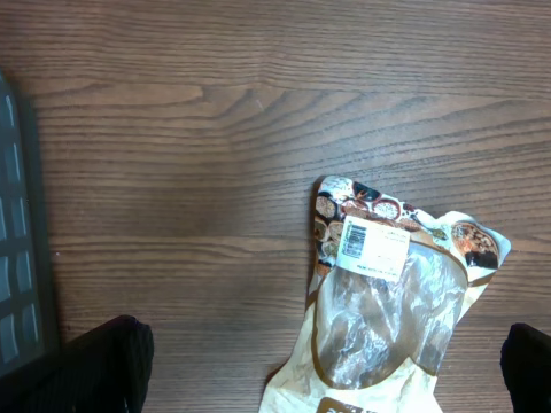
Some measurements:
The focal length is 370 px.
Please report the distance between the fingertips and the white barcode label. (Unit: inches) Number only.

7.1

How much further along its pointing direction must the tool tip go to reach the level of the snack bag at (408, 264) (inches)? Number only.

6.1

How much lateral travel brings the tool tip in line with the snack bag (inches)? Number only. Count right as positive.

2.4

